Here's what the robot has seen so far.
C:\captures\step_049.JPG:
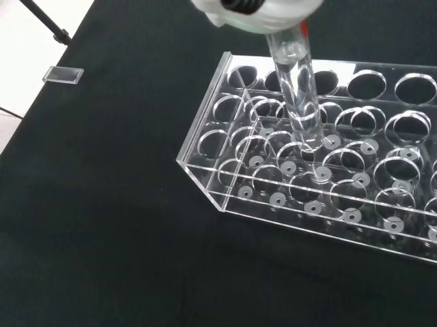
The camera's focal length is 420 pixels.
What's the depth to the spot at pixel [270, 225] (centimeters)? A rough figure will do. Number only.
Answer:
28
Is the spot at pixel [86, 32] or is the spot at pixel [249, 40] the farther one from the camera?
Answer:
spot at pixel [86, 32]
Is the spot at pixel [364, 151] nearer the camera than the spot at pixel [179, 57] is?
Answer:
yes
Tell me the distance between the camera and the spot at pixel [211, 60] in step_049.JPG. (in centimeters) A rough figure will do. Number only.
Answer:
37
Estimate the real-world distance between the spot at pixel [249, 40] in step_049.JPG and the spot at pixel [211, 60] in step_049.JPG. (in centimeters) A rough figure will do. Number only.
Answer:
4
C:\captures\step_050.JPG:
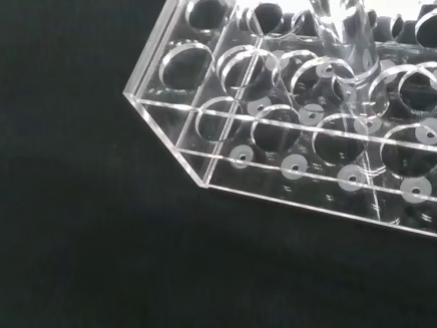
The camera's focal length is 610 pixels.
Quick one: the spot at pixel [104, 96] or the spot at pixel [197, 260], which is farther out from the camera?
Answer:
spot at pixel [104, 96]
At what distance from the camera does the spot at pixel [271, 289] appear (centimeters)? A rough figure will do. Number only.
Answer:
24
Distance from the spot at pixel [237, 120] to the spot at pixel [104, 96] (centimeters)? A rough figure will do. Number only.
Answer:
8
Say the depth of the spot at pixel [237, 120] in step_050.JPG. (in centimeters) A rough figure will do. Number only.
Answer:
27
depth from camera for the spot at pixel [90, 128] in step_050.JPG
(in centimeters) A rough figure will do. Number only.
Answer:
30
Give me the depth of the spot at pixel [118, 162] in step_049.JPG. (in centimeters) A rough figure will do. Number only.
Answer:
35
